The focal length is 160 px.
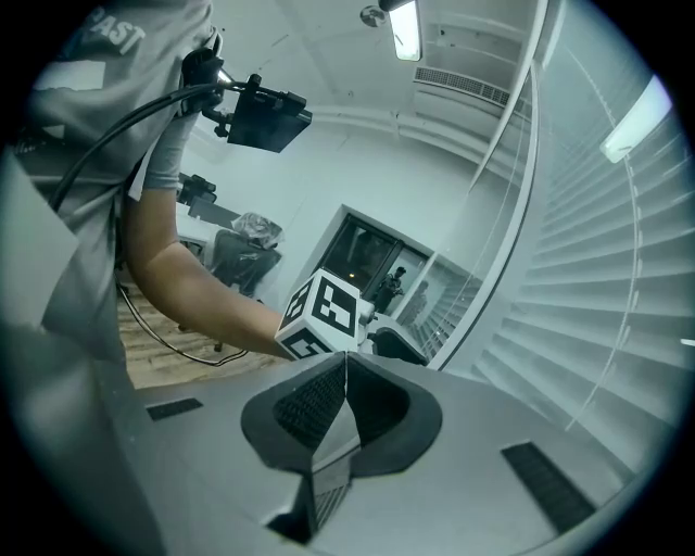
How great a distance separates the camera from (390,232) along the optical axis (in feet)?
6.272

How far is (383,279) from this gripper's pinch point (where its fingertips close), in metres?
1.971

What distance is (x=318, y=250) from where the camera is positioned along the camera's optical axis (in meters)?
2.149

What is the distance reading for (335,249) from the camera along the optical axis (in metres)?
2.242

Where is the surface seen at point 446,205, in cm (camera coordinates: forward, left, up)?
(154.5, -108.9, 74.1)

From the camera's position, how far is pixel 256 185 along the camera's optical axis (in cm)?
256.3

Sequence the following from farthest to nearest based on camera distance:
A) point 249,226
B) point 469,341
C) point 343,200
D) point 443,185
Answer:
point 343,200 > point 443,185 > point 249,226 > point 469,341

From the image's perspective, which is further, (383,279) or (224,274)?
(383,279)

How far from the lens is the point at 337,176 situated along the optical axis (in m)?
2.042

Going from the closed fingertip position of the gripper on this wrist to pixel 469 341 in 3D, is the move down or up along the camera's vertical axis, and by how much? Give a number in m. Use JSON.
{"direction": "down", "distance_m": 0.039}

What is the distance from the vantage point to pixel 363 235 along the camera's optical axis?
2108mm

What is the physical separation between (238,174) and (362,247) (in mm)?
3188

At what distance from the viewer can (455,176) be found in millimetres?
1512

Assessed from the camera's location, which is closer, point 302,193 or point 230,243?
point 230,243

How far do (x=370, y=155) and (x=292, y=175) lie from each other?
1.248m

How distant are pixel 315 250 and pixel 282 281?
64.4cm

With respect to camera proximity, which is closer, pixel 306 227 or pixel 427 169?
pixel 427 169

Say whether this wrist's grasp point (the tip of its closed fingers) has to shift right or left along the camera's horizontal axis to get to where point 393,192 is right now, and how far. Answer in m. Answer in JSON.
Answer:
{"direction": "right", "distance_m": 0.555}

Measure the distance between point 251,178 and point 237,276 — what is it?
258.0cm

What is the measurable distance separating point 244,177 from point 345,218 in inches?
95.70

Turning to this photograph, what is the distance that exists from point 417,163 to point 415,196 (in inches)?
18.56

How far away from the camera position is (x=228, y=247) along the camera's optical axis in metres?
1.008

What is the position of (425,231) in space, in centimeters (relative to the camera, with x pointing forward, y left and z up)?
(161.5, -83.3, 44.7)

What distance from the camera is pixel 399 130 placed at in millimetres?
1484

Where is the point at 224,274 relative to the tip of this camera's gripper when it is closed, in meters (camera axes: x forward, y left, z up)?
(0.967, 0.922, 0.050)

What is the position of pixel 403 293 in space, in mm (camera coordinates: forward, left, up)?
(1912, -686, -241)

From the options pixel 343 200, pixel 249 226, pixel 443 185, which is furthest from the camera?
pixel 343 200
